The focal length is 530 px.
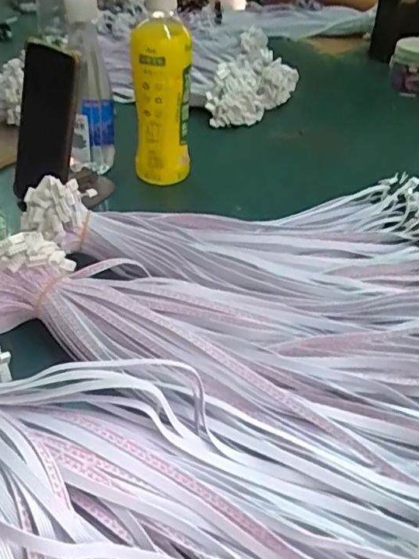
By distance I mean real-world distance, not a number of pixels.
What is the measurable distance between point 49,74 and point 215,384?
0.368 metres

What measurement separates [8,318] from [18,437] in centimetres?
14.3

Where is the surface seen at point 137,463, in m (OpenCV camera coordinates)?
(-0.042, 0.107, 0.313)

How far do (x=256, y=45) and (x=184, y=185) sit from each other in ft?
1.187

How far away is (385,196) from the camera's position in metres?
0.558

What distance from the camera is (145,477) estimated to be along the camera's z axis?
1.018 ft

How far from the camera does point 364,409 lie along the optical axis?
0.364 meters

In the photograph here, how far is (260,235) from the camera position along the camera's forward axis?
0.515m

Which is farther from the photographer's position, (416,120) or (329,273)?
(416,120)

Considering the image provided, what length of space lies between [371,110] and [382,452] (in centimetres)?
60.0

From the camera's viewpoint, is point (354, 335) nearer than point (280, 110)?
Yes

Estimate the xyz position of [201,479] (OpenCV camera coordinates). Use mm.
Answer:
(-5, 117, 317)

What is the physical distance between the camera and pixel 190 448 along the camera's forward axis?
1.083 feet

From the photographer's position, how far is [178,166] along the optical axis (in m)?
0.618

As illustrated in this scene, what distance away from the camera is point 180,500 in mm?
307

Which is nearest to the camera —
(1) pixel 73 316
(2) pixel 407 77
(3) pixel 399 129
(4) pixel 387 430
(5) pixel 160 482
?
(5) pixel 160 482

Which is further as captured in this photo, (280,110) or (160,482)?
(280,110)

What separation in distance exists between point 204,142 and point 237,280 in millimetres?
335

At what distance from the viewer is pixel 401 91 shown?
841 mm

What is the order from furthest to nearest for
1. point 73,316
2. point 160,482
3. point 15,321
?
1. point 15,321
2. point 73,316
3. point 160,482

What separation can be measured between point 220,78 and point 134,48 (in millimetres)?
237

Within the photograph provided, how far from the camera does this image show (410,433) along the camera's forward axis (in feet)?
1.141

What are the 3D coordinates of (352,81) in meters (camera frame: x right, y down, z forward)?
(0.236, -0.326, 0.879)
